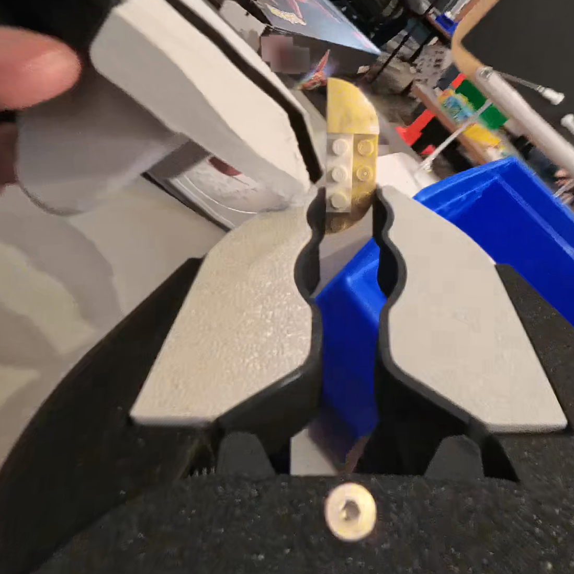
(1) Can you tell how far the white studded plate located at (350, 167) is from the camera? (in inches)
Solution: 4.8 in
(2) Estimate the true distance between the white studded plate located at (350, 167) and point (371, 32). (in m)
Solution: 4.542 m
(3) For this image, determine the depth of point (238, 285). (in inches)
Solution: 3.6 in
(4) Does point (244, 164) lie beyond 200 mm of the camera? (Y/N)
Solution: N
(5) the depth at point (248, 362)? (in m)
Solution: 0.077 m
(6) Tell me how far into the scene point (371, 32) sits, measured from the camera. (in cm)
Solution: 379.2 cm
